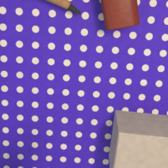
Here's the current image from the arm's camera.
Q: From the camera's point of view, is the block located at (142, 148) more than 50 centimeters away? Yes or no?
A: no
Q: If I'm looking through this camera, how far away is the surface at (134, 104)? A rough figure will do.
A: 27 centimeters
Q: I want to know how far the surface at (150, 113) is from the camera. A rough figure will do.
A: 27 centimeters
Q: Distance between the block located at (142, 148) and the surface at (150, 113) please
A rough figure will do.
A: 5 centimeters
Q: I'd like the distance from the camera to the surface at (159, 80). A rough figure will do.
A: 26 centimeters
